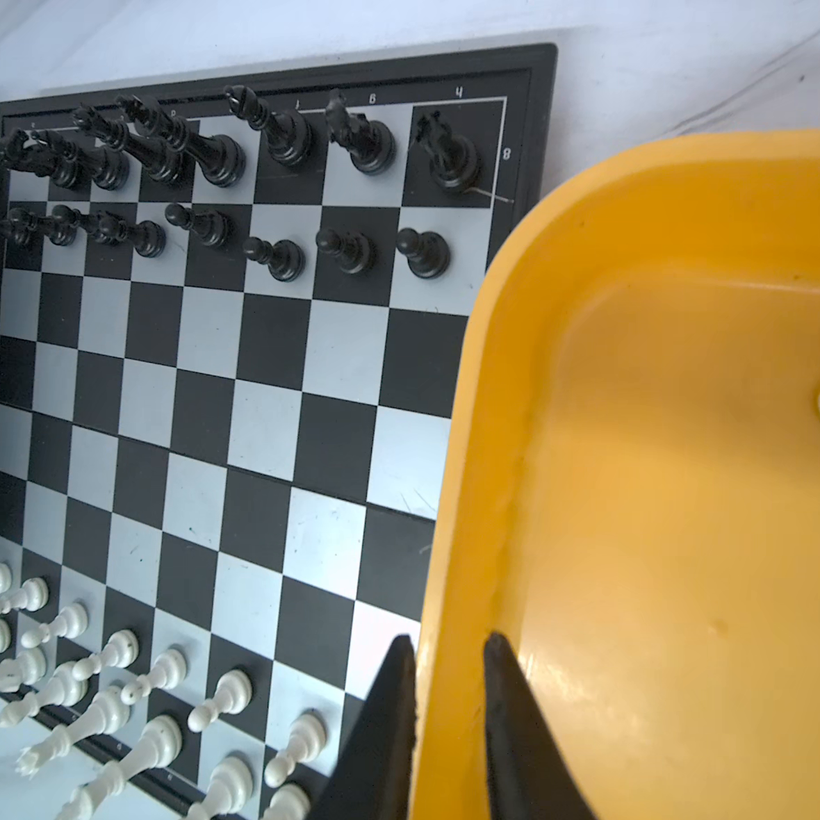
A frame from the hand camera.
Would turning the camera left reduce the error in centring the board located at (214,427)? yes
Sliding the camera sideways to get the white pawn located at (233,696) out of the shot quickest, which way should it move, right or left? right
After spinning the image a full circle, would the yellow bin located at (816,623) lie right or left of centre? right
